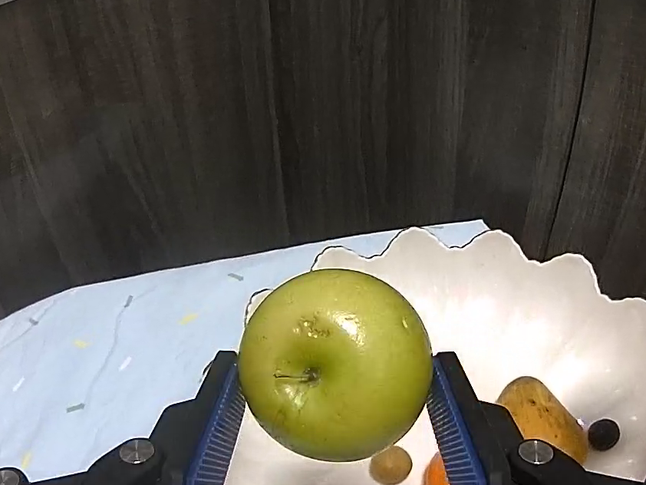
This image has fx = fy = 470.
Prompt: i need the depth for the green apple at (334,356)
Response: ~3.8 in

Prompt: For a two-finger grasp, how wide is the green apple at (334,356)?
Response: ~1.8 in

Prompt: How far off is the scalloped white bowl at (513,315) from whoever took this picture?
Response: ~12.6 in

